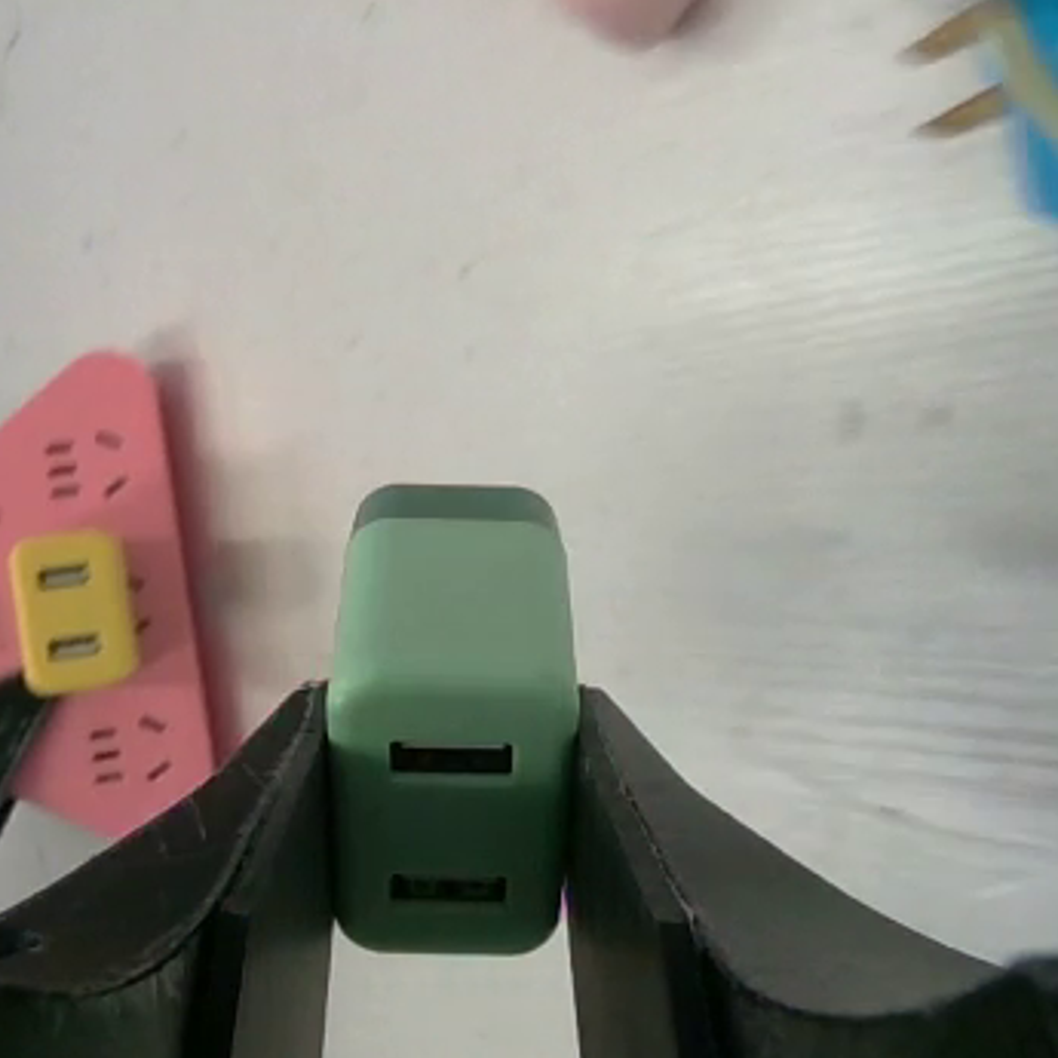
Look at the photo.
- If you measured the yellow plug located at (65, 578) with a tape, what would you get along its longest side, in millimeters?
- ~39 millimeters
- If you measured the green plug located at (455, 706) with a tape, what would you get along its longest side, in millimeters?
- ~55 millimeters
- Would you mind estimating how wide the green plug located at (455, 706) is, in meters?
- ~0.025 meters
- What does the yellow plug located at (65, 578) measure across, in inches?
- ~1.1 inches
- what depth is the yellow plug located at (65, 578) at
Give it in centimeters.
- ~30.9 centimeters
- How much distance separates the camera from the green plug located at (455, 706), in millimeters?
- ~124 millimeters
